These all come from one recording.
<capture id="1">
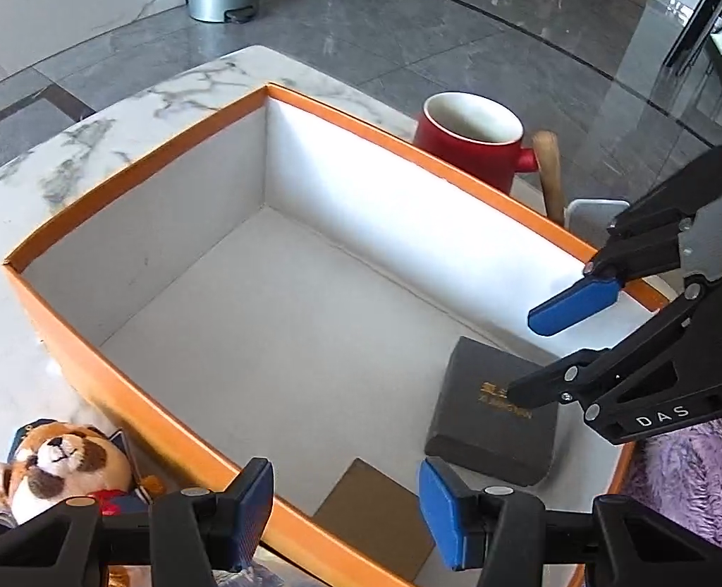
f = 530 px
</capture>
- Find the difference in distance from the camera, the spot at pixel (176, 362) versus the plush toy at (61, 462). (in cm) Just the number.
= 10.7
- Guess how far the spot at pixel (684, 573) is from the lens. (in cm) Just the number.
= 5.9
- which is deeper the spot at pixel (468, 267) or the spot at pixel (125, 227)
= spot at pixel (468, 267)
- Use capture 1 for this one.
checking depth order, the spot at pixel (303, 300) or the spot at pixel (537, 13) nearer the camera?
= spot at pixel (303, 300)
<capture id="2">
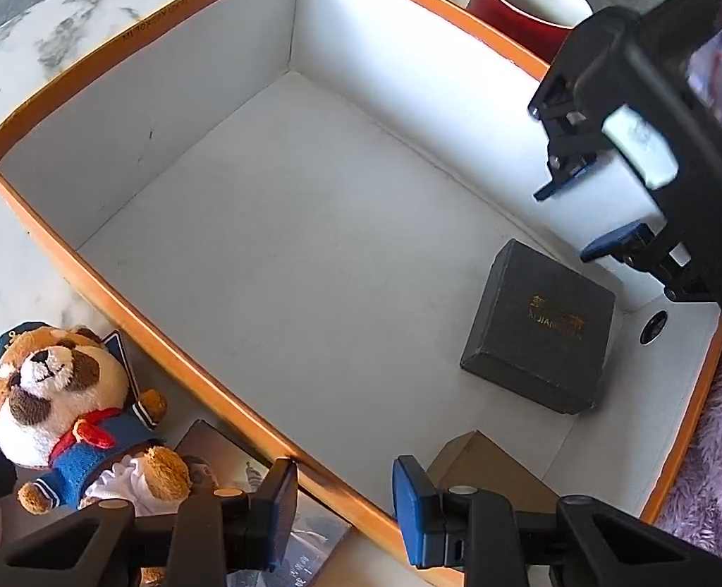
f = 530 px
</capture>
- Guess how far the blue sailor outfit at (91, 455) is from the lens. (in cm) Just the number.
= 16.8
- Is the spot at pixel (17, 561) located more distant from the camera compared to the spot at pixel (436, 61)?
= Nope
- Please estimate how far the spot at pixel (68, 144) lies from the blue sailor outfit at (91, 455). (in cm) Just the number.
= 13.4
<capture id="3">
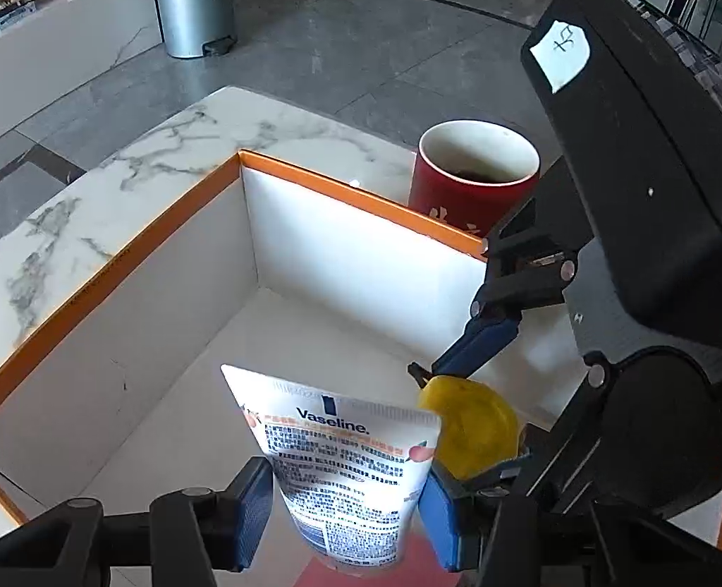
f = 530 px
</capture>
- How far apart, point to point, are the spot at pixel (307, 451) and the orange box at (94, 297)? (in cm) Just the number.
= 15.3
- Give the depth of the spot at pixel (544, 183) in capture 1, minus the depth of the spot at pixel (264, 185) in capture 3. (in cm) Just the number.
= 10.1
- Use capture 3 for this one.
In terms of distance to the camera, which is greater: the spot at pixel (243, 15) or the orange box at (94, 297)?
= spot at pixel (243, 15)
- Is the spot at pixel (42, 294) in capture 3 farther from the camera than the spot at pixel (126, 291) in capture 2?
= Yep
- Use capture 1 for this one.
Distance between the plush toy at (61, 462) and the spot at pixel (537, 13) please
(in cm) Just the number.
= 249.5
